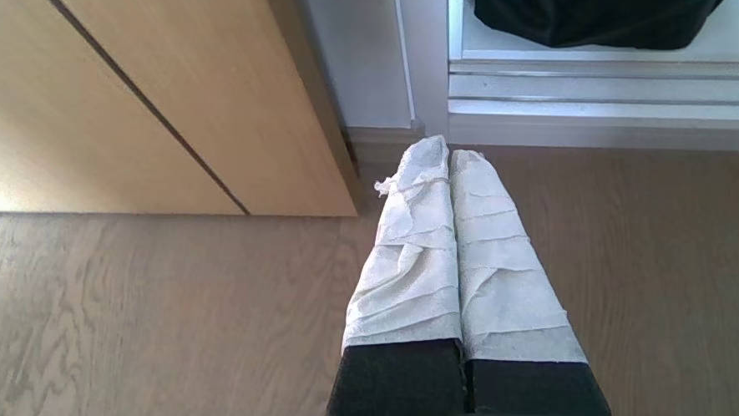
1. So which is further, pixel (467, 65) or the wood panel at (65, 43)?
pixel (467, 65)
2. How far away does pixel (675, 157) sit from the point where this was shot, in cm?
approximately 76.4cm
3. What is the depth value of pixel (650, 210), in cm?
approximately 73.9cm
4. Give me the range from the camera to pixel (176, 243). Report lengths in cm.
approximately 80.6cm
5. What is the distance between the camera and pixel (437, 39), in cm?
approximately 59.1cm
6. Tell me how far it is between the wood panel at (65, 43) and pixel (675, 157). Report lengths in cm.
approximately 76.2cm
7. Could you estimate how far pixel (136, 362) is from the camera, in cm?
approximately 74.6cm
